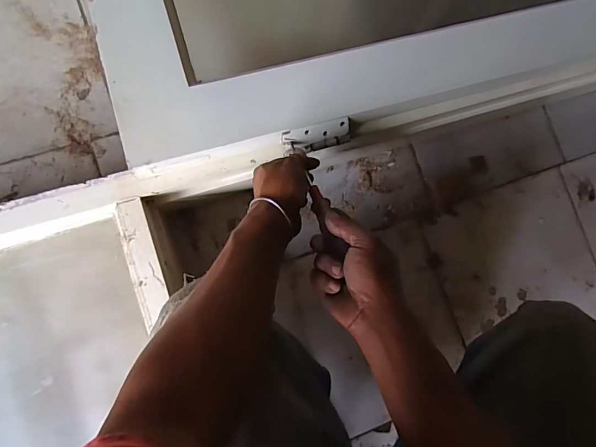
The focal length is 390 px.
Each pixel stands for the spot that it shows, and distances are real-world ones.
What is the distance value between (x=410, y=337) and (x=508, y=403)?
10.0 centimetres

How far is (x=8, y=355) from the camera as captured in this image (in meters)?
0.513

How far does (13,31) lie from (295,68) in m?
0.484

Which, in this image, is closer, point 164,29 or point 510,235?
point 164,29

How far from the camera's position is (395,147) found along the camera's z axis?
0.728m

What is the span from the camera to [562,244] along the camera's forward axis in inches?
29.58

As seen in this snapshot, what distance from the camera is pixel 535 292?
72.0cm

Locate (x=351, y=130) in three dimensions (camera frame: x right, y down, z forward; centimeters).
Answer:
(7.8, -13.5, 57.1)

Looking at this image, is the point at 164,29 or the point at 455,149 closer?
the point at 164,29

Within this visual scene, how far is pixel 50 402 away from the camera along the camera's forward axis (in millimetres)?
515

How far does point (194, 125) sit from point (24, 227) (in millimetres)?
261

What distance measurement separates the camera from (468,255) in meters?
0.729

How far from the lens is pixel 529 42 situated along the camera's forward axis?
613mm

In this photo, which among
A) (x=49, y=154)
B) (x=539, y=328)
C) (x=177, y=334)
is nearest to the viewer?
(x=177, y=334)

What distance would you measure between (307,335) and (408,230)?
261mm

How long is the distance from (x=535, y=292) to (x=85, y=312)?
754mm

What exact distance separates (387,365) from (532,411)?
0.128 m

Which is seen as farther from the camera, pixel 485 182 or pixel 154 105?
pixel 485 182

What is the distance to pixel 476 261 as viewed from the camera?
0.725 m

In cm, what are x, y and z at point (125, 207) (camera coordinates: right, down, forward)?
(-22.9, -2.1, 52.1)

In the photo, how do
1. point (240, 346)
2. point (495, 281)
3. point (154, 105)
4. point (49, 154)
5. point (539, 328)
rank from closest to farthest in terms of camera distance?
point (240, 346), point (539, 328), point (154, 105), point (49, 154), point (495, 281)

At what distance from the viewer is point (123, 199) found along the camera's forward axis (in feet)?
1.711

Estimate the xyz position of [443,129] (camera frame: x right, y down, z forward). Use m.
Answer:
(0.275, -0.177, 0.736)
